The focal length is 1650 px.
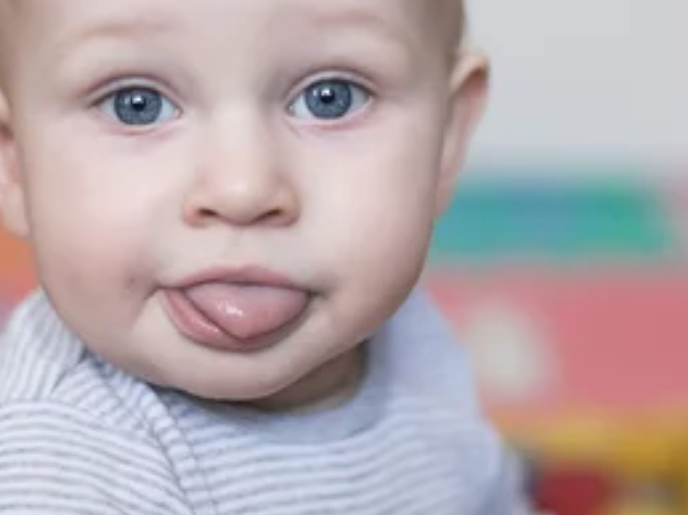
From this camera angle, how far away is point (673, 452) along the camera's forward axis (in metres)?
1.12

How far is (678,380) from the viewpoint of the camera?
1.43m

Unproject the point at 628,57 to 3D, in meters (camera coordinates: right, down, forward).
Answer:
(0.32, -0.22, 1.84)

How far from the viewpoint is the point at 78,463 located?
1.83ft

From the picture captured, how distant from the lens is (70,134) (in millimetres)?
553

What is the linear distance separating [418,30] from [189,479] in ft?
0.58

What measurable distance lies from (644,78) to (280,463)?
133 centimetres

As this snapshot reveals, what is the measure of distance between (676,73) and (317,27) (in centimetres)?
138

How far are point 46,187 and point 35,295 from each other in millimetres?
100

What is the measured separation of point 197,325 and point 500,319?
3.29ft

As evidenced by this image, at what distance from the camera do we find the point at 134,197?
21.2 inches

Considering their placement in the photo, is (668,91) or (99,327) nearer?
(99,327)

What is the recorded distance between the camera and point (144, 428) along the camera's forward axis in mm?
581

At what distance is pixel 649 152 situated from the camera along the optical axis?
1901mm

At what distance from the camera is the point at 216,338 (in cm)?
54

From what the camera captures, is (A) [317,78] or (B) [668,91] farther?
(B) [668,91]

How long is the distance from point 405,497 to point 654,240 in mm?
1159

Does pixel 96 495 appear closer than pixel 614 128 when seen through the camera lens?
Yes

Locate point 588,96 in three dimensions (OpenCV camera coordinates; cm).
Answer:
(27, -18, 185)

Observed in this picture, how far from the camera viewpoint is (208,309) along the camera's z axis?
541 mm

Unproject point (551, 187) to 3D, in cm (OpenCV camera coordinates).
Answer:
(23, -8, 187)
